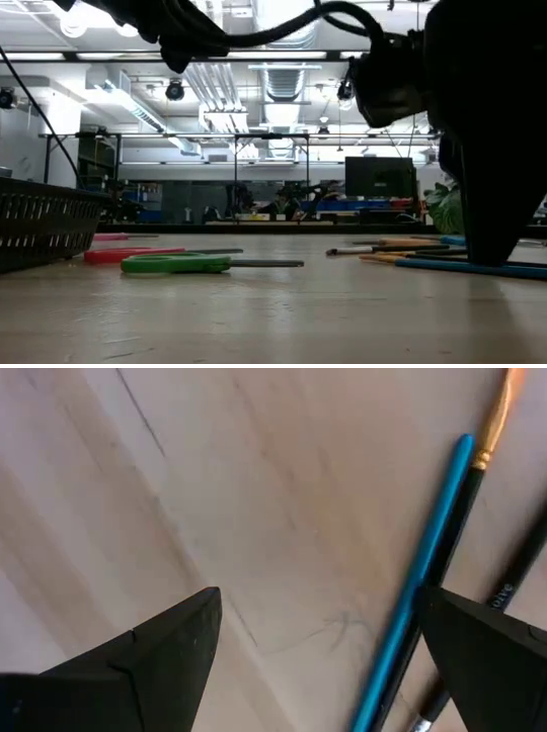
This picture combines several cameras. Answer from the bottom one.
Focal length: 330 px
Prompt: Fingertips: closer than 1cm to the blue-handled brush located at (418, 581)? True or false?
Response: False

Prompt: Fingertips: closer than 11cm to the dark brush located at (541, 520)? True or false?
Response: True

